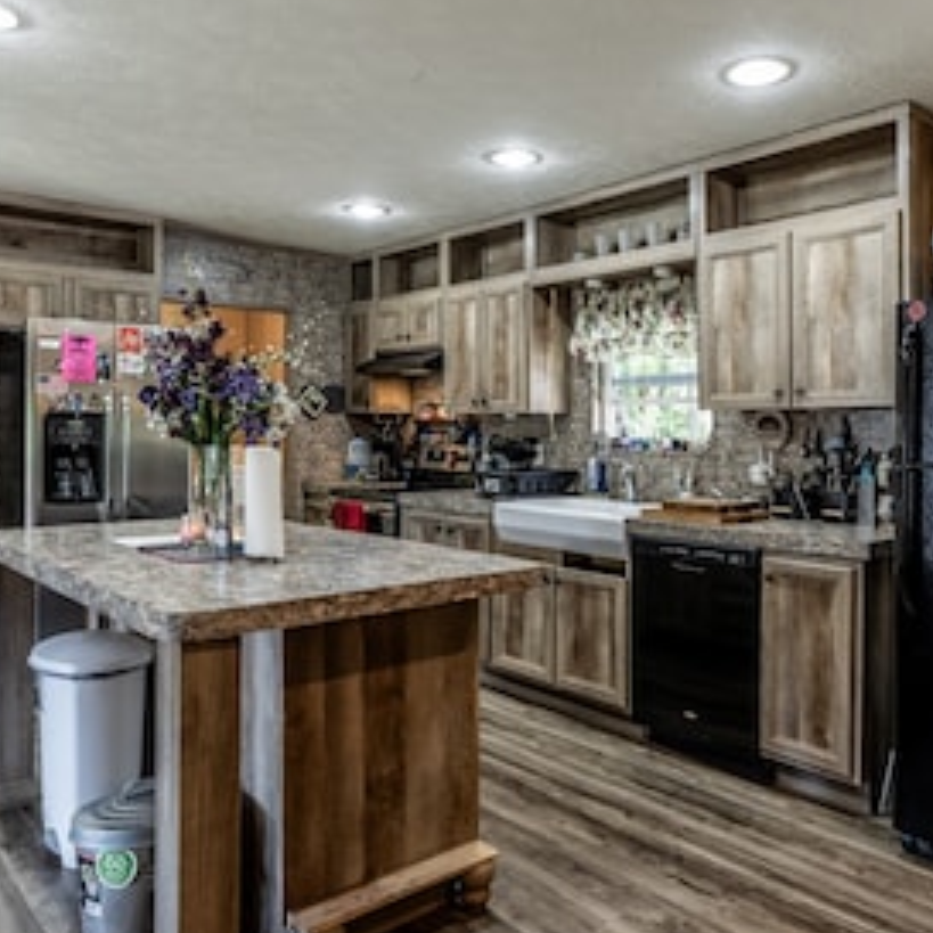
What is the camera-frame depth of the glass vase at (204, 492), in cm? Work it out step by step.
Edges: (213, 443), (206, 551)
Physical size across the view ≈ 31.0 cm
Apparent size = √((213 − 206)² + (551 − 443)²) = 108 px
Focal length ≈ 940 px
Distance from the camera = focal length × physical size ÷ apparent size = 940 × 31.0 ÷ 108 = 269.8 cm
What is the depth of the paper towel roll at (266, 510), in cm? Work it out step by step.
Edges: (262, 444), (264, 559)
Physical size across the view ≈ 30.1 cm
Apparent size = √((264 − 262)² + (559 − 444)²) = 115 px
Distance from the camera = focal length × physical size ÷ apparent size = 940 × 30.1 ÷ 115 = 246.0 cm
